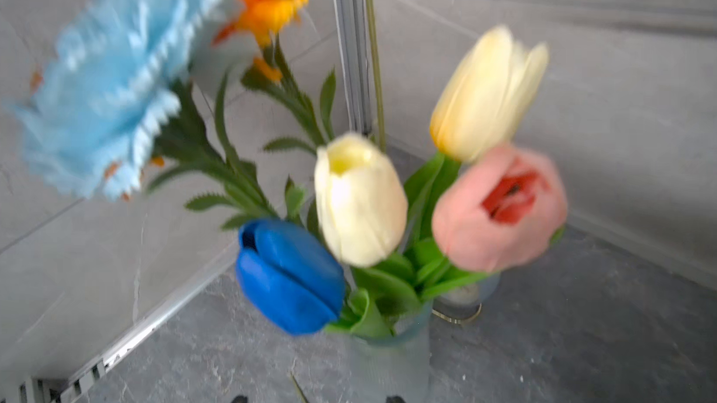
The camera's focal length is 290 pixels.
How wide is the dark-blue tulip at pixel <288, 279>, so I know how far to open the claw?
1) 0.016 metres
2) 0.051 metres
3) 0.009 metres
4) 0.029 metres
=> 4
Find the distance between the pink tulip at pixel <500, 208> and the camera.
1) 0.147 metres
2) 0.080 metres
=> 2
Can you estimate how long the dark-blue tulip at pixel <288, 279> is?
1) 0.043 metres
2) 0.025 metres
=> 1
